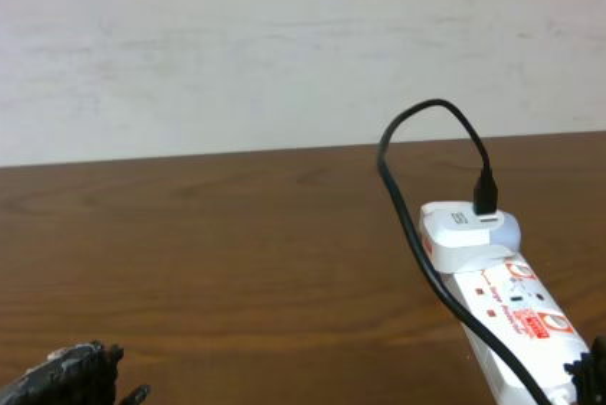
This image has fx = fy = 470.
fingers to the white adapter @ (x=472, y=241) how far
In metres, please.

Approx. 0.261 meters

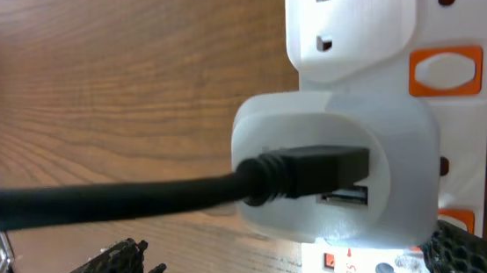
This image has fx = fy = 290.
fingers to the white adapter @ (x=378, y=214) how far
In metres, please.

Approx. 0.039 meters

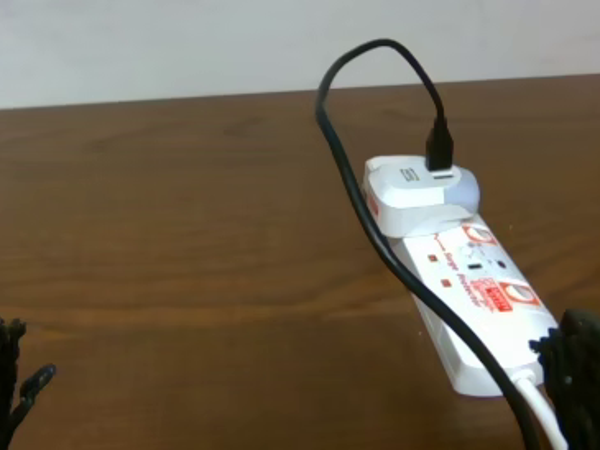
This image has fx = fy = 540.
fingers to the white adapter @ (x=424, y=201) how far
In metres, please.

Approx. 0.261 meters

